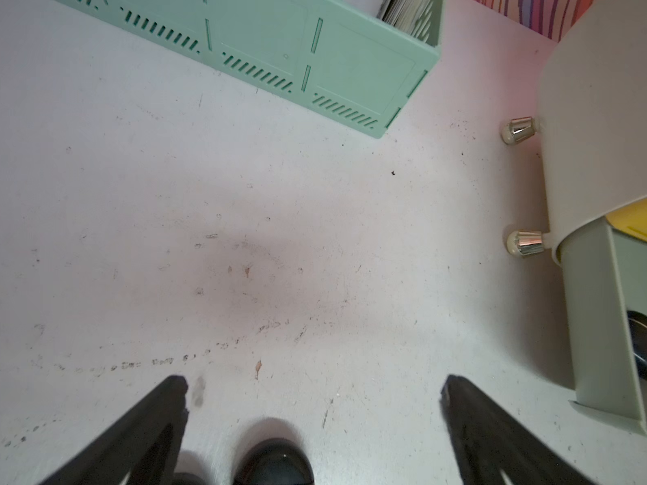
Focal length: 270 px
Operator: Depth reading at point 308,185?
Robot: 23.1 centimeters
Operator: Distance of point 17,262 from the lens?
Robot: 16.1 centimeters
Operator: From the camera, how far is point 387,101?
Robot: 22.3 centimeters
